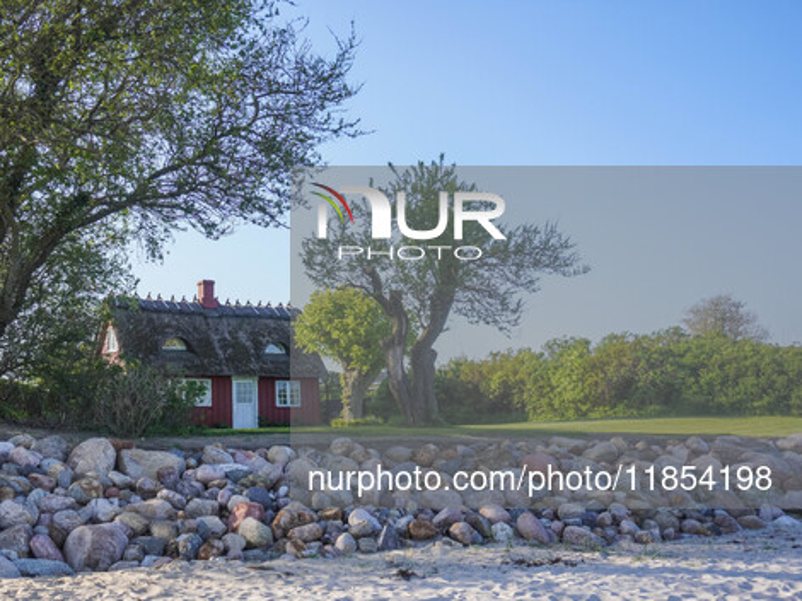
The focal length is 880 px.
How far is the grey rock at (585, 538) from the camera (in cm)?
839.1
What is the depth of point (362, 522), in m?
8.21
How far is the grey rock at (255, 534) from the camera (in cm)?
811.3
